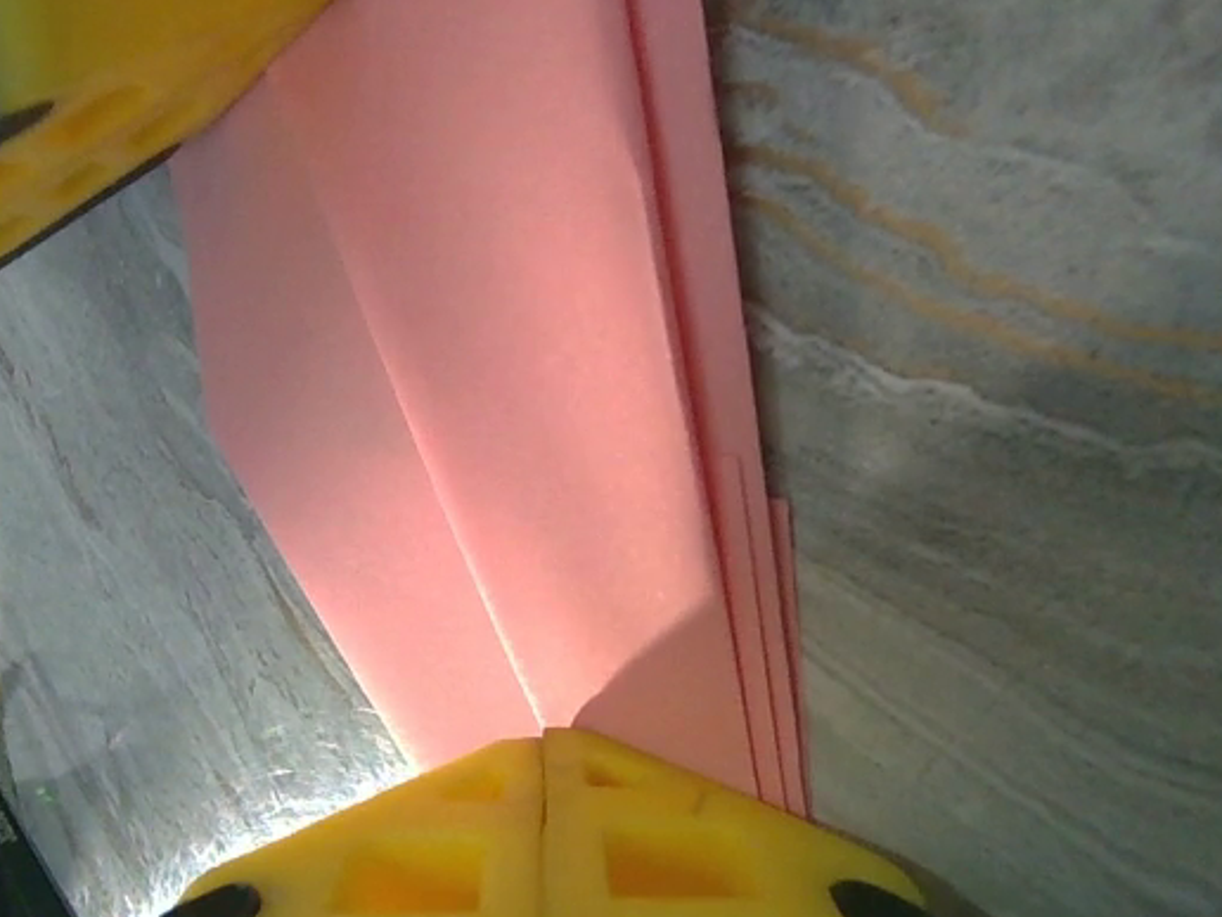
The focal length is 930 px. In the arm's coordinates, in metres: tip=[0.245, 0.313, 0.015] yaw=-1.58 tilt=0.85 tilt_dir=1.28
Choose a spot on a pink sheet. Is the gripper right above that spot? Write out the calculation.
Pink sheet: pixel (467, 276)
Spot straight below the gripper: (569, 769)
Offset right in the image ≈ -0.007 m
Offset up in the image ≈ 0.050 m
Image right, in the arm's axes = (cos(yaw), sin(yaw)) = (cos(-1.58), sin(-1.58)) = (-0.009, -1.000)
Image up, in the arm's axes = (-sin(yaw), cos(yaw)) = (1.000, -0.009)
Move = offset right × image right + offset up × image up = -0.007 × (-0.009, -1.000) + 0.050 × (1.000, -0.009) = (0.050, 0.007) m
Target = tip + move = (0.245, 0.313) + (0.050, 0.007) = (0.295, 0.320) m
Length of the move = √(0.050² + 0.007²) = 0.050 m
Lined up (within 0.02 m)? 0.050 ≥ 0.02, so no
